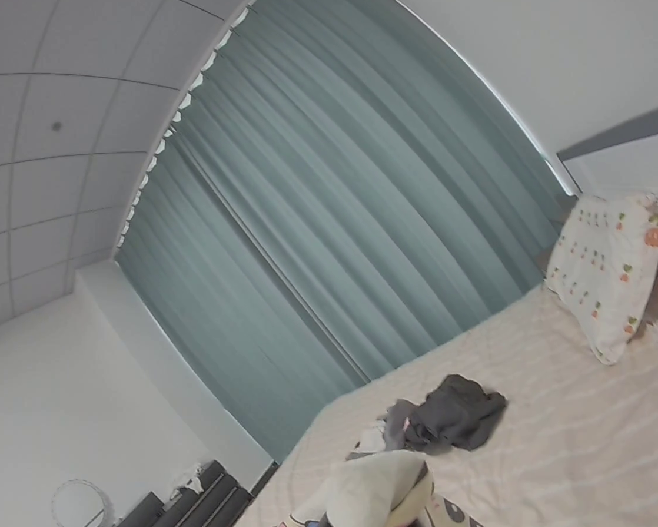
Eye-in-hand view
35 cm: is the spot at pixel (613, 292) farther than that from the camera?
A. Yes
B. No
A
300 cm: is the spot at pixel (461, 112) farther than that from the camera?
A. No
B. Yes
A
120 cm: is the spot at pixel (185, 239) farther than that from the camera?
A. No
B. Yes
B
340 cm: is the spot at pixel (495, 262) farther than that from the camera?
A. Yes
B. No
B
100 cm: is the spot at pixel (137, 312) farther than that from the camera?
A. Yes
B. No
A
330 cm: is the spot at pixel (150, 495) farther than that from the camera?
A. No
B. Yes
A
